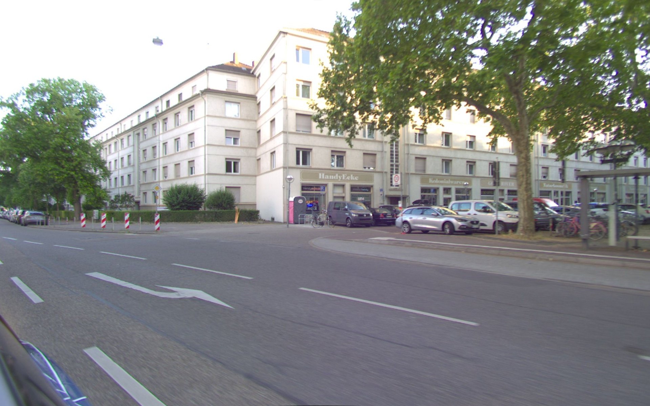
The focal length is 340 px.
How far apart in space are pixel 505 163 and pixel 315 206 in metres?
26.5

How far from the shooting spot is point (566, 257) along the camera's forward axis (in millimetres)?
9671

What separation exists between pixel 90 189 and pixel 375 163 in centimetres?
3418

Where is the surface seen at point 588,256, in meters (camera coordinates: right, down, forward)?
(7.68, 1.51, 9.64)

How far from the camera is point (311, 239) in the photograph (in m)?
15.8

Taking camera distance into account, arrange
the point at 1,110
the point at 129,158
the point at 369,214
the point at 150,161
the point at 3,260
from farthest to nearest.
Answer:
1. the point at 129,158
2. the point at 150,161
3. the point at 1,110
4. the point at 369,214
5. the point at 3,260

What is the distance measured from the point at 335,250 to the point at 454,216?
7430 mm

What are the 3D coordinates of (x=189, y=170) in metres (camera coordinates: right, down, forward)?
(-14.90, -3.47, 38.65)

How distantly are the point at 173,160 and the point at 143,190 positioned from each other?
11339 mm

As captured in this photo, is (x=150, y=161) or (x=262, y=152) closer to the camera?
(x=262, y=152)

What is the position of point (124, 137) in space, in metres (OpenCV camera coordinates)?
(-31.49, -10.17, 54.47)

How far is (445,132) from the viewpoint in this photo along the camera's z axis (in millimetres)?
37891

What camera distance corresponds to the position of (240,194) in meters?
36.8

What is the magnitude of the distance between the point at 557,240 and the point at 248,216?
21.7 m

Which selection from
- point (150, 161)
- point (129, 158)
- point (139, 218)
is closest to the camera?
point (139, 218)

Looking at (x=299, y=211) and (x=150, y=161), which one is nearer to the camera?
(x=299, y=211)

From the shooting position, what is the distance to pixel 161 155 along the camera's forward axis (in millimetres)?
43799

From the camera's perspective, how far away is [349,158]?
32423 mm

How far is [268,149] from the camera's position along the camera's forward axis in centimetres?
3331

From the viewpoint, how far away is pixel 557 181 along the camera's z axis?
46.7m

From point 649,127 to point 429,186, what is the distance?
17652 mm

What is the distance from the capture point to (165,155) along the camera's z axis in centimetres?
4451

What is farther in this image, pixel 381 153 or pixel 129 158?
pixel 129 158
